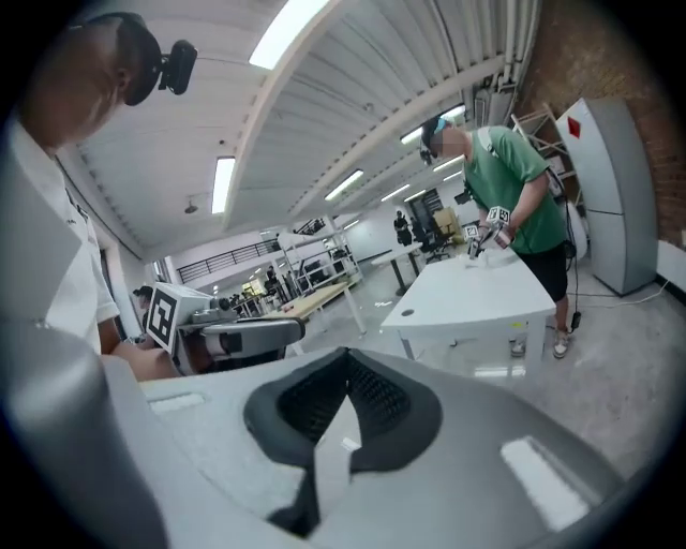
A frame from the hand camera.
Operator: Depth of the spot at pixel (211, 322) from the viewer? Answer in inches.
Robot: The z-distance from the camera to the spot at pixel (211, 322) is 6.1 in.
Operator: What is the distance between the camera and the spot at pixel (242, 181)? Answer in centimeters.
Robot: From the lens, the spot at pixel (242, 181) is about 218.1 cm away.
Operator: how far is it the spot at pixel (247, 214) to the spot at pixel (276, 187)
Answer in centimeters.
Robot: The straight-line distance between the spot at pixel (247, 214) and the spot at pixel (276, 187) is 108.2 cm.
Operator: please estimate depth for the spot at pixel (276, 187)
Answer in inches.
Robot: The depth of the spot at pixel (276, 187) is 111.5 in.
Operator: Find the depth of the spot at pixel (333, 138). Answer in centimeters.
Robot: From where the picture was taken, the spot at pixel (333, 138) is about 215.0 cm away.
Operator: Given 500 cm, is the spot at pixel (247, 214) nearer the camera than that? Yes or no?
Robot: Yes
